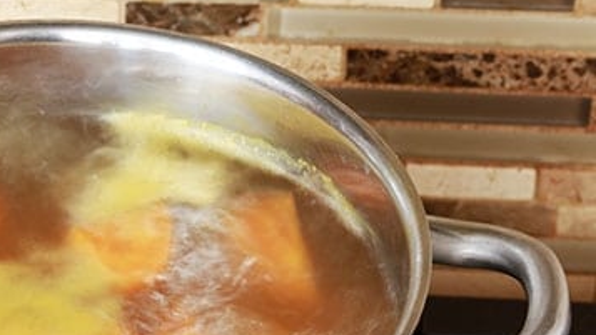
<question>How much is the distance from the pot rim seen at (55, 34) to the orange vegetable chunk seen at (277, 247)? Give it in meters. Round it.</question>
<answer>About 0.11m.</answer>
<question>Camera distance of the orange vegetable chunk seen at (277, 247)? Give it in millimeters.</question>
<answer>I'd say 891mm.</answer>
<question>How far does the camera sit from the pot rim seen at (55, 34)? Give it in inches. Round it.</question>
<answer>36in or so.</answer>
